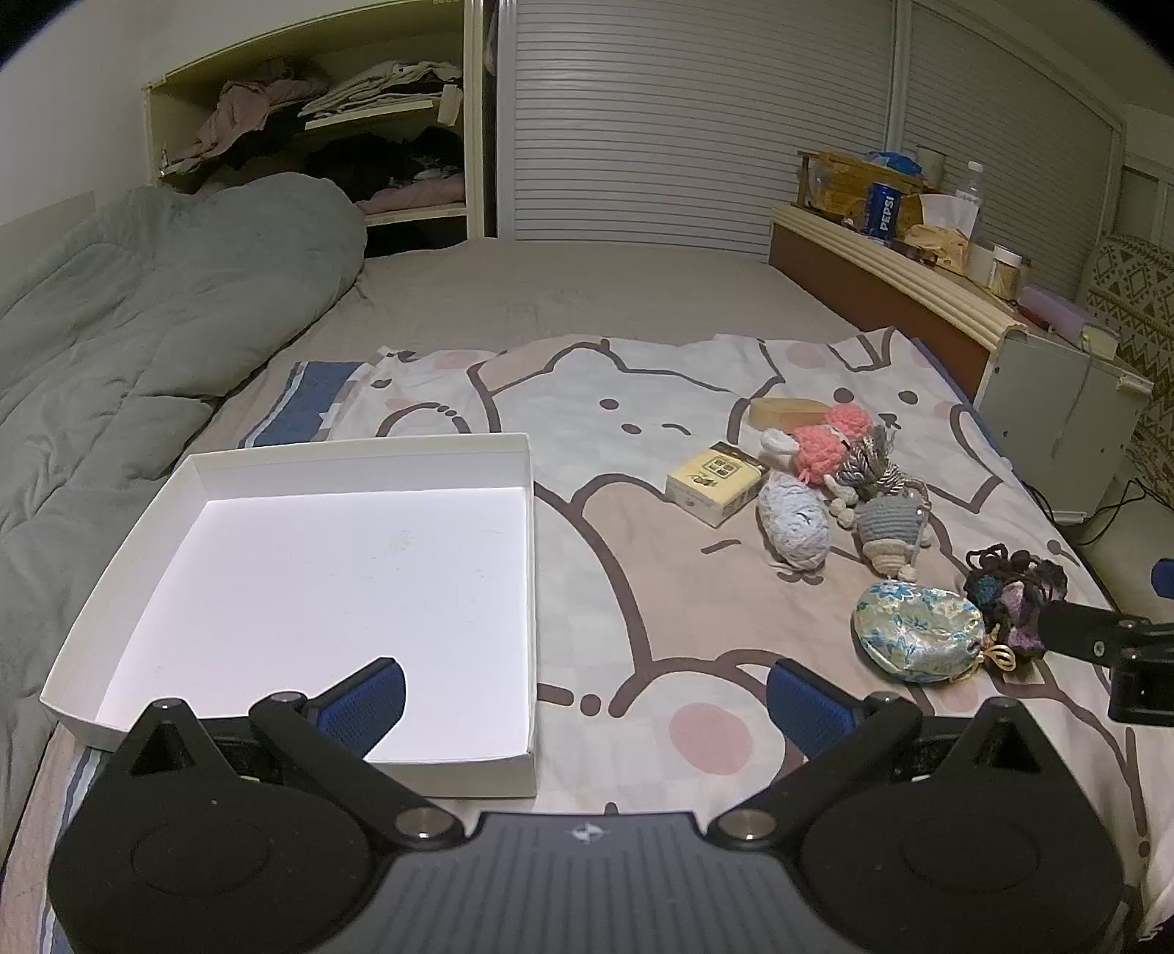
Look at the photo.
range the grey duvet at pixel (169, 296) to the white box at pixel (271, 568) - 59.2 centimeters
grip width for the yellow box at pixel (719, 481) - 5.7 centimeters
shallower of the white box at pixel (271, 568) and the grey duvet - The white box
